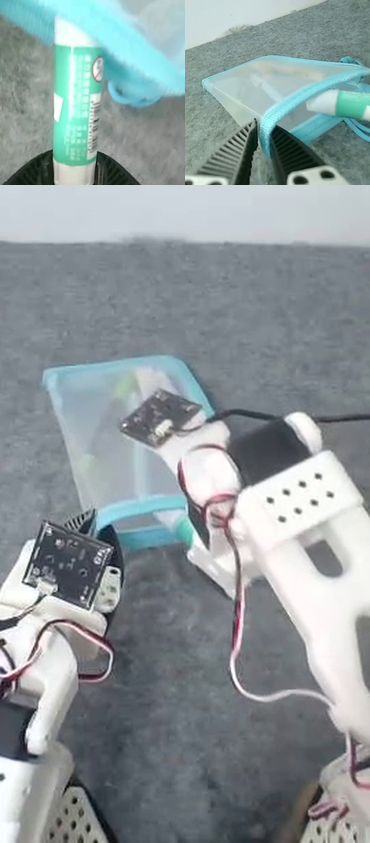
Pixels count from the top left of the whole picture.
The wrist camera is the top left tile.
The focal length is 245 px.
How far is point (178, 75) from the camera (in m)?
0.103
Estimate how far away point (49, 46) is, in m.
0.177
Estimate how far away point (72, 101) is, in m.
0.097
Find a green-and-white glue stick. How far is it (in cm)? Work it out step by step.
Pixel: (75, 121)
Edge pixels: (53, 103), (100, 104)
Span in pixels = √((100 - 53)² + (104 - 103)²) = 47 px
Physical span ≈ 2.0 cm
Distance = focal length × physical span / span in pixels = 245 × 2.0 / 47 = 10.4 cm
